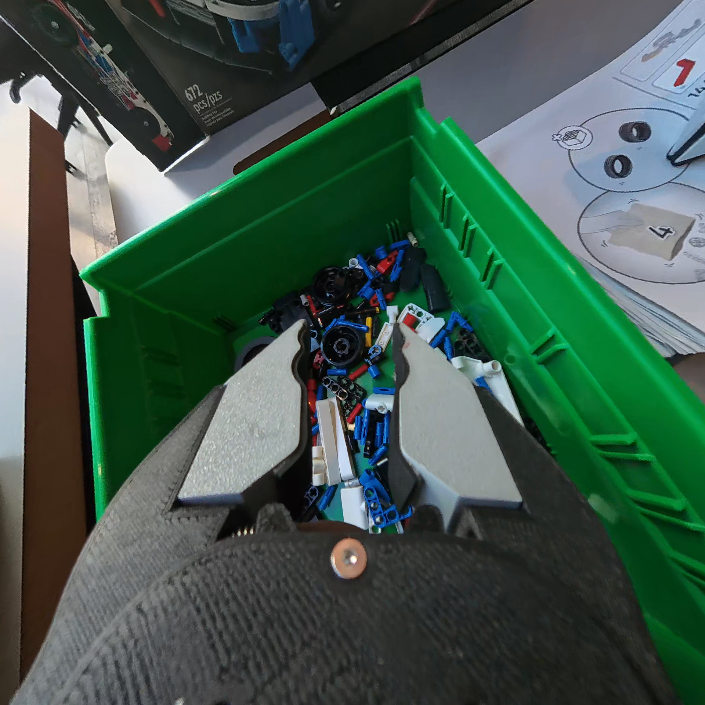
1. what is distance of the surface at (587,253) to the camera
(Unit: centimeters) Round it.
About 19 cm from the camera.
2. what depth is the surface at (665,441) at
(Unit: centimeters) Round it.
Looks like 10 cm.
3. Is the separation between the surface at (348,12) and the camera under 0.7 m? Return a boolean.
True
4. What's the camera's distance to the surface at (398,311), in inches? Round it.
Close to 9 in.
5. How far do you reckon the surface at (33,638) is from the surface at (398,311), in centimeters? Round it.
Straight line: 27 cm.
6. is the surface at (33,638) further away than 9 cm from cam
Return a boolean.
True
